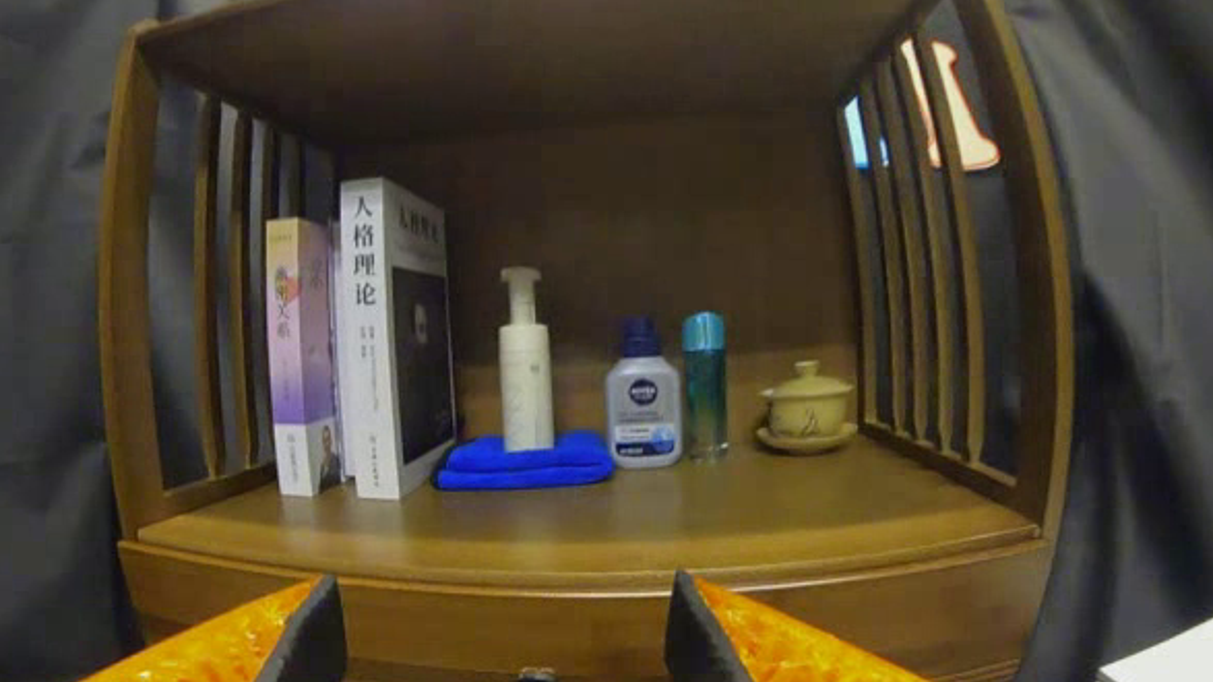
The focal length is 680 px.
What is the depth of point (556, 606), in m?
0.31
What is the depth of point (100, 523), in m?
0.76
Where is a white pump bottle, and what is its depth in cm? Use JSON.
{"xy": [521, 337], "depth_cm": 56.8}
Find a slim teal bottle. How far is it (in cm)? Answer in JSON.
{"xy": [705, 337], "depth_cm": 54.9}
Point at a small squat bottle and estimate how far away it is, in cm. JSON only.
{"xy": [641, 389], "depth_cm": 54.2}
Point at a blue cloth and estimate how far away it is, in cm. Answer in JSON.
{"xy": [484, 466], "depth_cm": 50.5}
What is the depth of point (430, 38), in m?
0.44
